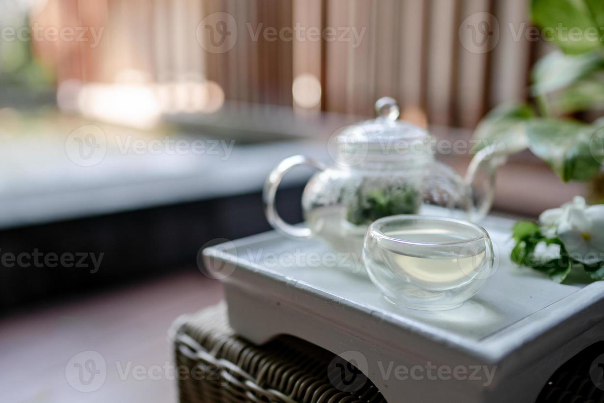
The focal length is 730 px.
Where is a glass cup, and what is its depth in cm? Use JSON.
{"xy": [427, 260], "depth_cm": 41.1}
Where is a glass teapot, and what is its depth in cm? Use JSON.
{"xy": [383, 183], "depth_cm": 50.8}
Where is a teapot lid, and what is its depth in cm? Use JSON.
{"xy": [384, 137], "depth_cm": 52.4}
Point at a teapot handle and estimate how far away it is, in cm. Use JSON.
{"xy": [274, 188], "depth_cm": 54.9}
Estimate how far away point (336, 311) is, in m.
0.43
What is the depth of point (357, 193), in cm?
50.9
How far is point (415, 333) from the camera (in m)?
0.39
